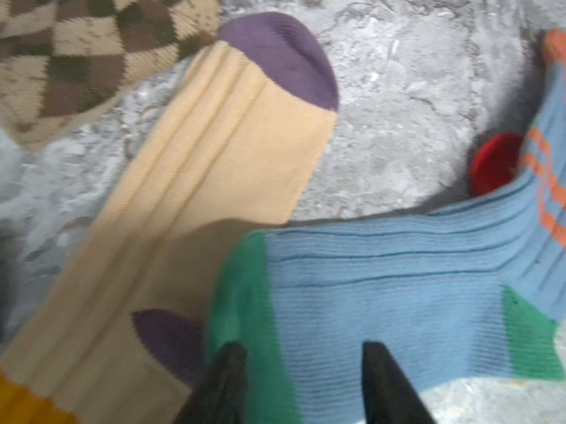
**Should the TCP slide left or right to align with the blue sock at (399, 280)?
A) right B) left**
A

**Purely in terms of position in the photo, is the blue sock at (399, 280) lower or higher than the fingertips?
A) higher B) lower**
A

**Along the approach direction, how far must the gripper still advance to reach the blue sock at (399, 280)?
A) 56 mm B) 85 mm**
A

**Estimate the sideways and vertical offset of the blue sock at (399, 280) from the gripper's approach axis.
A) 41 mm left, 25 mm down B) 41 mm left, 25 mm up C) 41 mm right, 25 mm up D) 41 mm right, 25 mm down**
D

